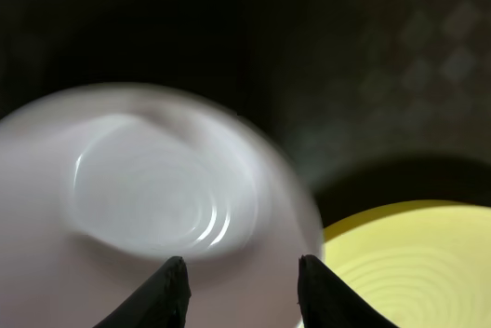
Q: The yellow plate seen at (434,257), left of the hand or right of it? Use a full sentence.
A: With the gripper as reference, the yellow plate sits to the right.
Q: Need depth of the yellow plate from the camera. Use a full sentence.
A: Measured from the camera, the yellow plate is 159 millimetres away.
